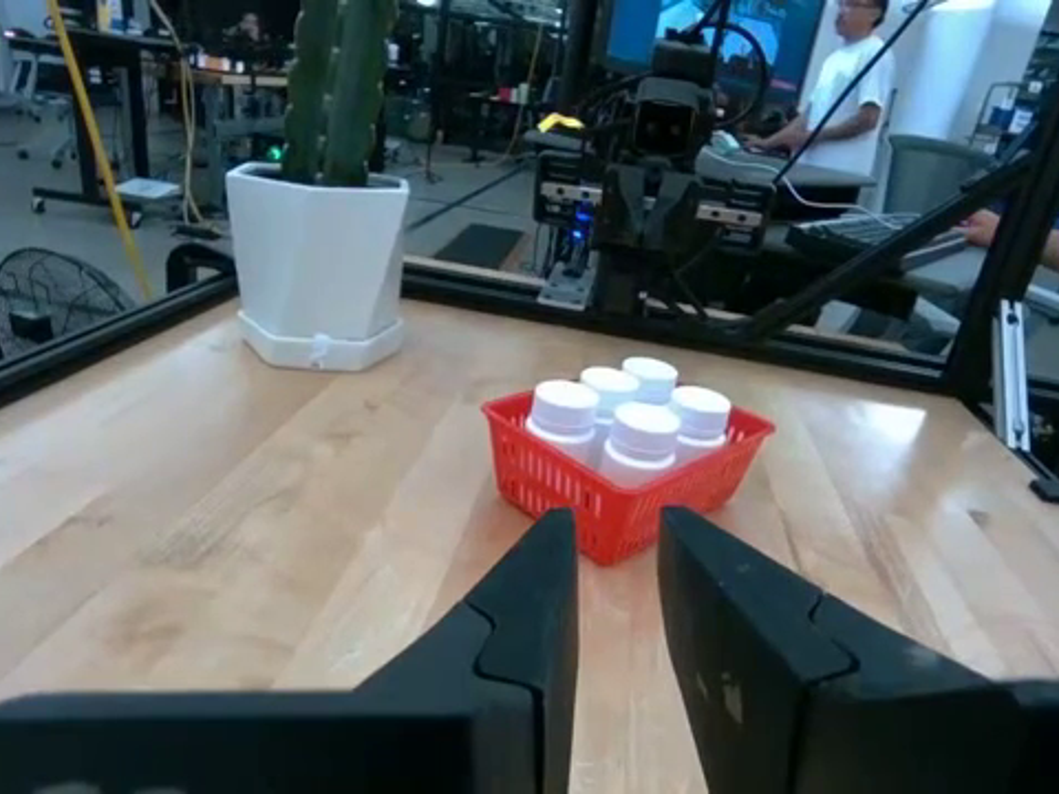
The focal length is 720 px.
> Planning a pinch grasp: is the white pot narrower than the 2.1 in finger gap? (Y/N)
N
> What is the Euclidean distance between the bottle at (640, 448) and the red basket at (548, 481) (inches)? Tell me briefly.
Approximately 2.1 in.
> depth of the white pot
Report lengths in inches. Tell me briefly.
Looks like 20.2 in.
